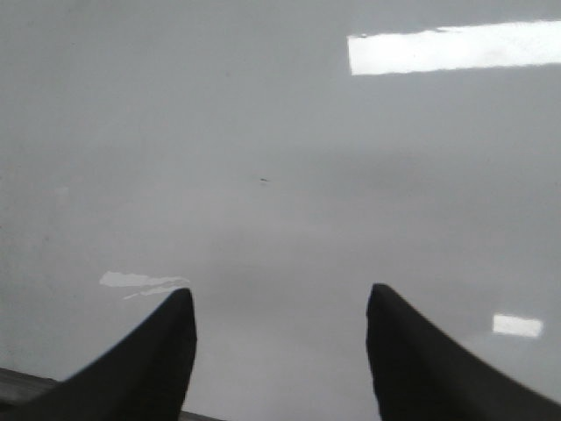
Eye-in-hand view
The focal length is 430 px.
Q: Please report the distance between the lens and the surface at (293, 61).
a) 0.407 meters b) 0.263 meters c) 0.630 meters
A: b)
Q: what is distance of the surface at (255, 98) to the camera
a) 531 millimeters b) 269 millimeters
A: b)
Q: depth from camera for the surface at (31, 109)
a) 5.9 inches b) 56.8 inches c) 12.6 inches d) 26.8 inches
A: c)
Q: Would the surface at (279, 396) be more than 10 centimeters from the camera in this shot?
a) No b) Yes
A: b)
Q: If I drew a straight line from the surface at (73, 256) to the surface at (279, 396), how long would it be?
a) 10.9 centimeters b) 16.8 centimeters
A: b)
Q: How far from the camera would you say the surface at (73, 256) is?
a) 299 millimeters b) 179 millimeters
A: a)
